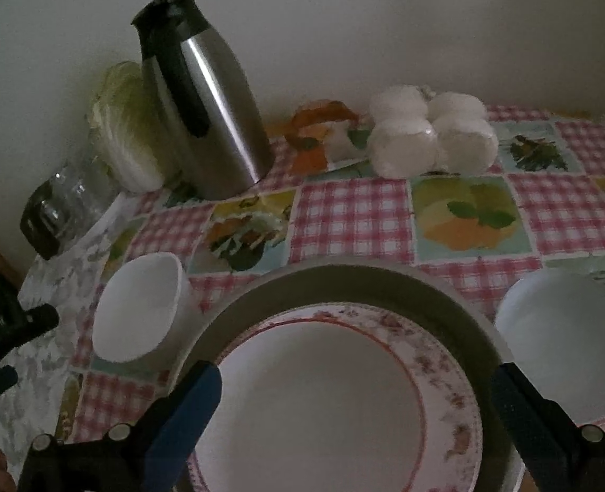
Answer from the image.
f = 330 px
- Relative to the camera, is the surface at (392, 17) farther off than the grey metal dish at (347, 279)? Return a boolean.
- true
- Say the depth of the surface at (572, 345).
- Relative to the camera, the surface at (572, 345) sits at a depth of 16.6 centimetres.
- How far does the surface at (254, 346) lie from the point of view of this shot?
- The camera is separated from the surface at (254, 346) by 16.8 centimetres.
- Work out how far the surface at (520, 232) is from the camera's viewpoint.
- The range from the camera to the surface at (520, 232) is 26.6 centimetres.
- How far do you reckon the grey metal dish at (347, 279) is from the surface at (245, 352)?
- The straight-line distance between the grey metal dish at (347, 279) and the surface at (245, 352) is 9.8 centimetres.
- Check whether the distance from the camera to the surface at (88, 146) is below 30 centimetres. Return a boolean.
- false
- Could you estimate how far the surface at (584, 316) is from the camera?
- The distance between the lens and the surface at (584, 316) is 16.7 centimetres.
